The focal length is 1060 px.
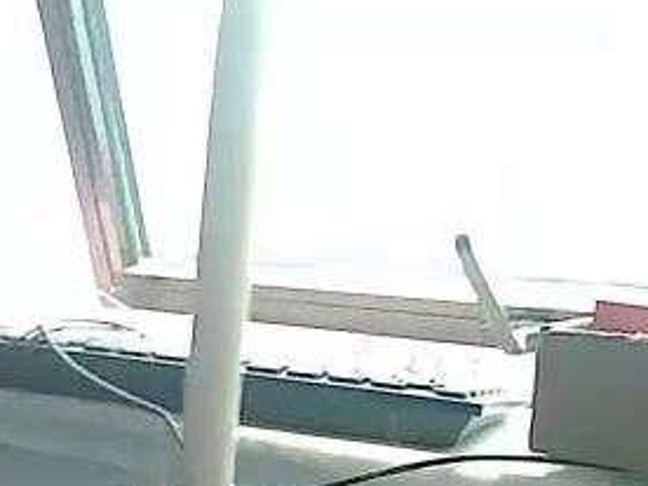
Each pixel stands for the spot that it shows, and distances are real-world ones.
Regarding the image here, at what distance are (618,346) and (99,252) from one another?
2.158 feet

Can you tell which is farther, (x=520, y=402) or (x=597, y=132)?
(x=597, y=132)

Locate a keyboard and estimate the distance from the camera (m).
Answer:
(88,355), 0.494 m

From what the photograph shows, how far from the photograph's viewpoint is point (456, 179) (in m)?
0.868

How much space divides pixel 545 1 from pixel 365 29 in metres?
0.143

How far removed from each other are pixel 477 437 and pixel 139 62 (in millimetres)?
597

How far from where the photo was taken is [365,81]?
873mm

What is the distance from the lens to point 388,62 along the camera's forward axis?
33.92 inches

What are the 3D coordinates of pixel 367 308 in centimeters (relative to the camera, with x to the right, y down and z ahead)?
(3.7, 5.6, 89.8)

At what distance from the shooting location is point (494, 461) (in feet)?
1.371

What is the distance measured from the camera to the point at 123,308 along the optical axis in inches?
38.74

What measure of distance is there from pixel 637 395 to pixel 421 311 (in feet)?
1.574

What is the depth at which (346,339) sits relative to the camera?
0.909 m

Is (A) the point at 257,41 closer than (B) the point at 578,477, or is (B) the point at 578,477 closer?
(A) the point at 257,41

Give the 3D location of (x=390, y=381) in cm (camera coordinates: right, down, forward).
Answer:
(2.9, 6.0, 45.9)

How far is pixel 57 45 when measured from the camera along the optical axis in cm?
92.2

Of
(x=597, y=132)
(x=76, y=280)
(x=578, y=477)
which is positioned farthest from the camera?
(x=76, y=280)

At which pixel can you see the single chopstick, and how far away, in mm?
[228,200], 116 mm

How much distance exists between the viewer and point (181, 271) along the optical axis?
96.3 cm
